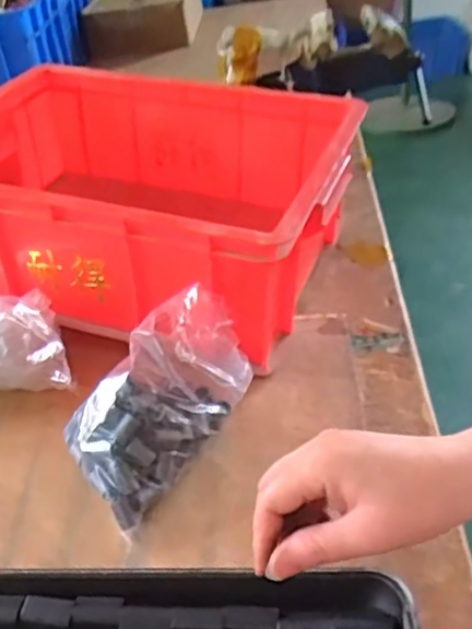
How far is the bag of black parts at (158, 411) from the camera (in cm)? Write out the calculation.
Opposite edges: (228, 315), (90, 484)
Physical span ≈ 15.8 cm
Span in the image = √((228 - 90)² + (484 - 315)²) = 218 px
Focal length ≈ 650 px
Distance from the camera = focal length × physical span / span in the image = 650 × 15.8 / 218 = 47.1 cm
